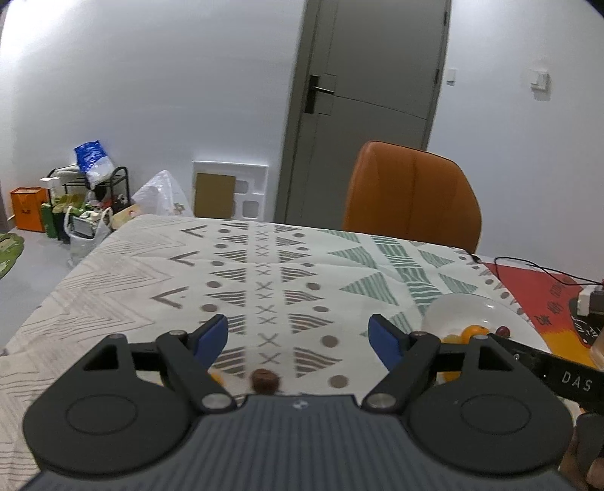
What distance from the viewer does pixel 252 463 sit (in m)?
0.041

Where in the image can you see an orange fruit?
(217,377)

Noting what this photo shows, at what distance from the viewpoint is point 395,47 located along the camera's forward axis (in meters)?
1.261

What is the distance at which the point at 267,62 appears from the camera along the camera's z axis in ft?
4.243

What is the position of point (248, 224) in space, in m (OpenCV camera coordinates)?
(-0.089, -0.049, 0.486)

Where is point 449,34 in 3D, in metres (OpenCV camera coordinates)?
(0.939, -1.364, 1.162)

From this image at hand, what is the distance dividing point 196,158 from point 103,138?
69.6cm

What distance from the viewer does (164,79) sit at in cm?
127.2

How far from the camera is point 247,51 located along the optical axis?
49.22 inches

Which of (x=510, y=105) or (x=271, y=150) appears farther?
(x=271, y=150)

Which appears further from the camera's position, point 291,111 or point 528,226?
point 291,111

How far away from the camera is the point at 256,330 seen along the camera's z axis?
0.891ft

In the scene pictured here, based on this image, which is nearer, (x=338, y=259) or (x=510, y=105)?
(x=338, y=259)

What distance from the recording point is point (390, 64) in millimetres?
1317

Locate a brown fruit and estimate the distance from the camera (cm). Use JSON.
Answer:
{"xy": [265, 380], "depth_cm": 21.2}

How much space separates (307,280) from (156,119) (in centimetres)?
158.0

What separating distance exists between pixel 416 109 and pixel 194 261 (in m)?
1.652

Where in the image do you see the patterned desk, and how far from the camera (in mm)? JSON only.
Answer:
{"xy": [113, 272], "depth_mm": 315}

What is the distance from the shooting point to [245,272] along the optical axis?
0.365m

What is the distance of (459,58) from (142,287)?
1.799 meters
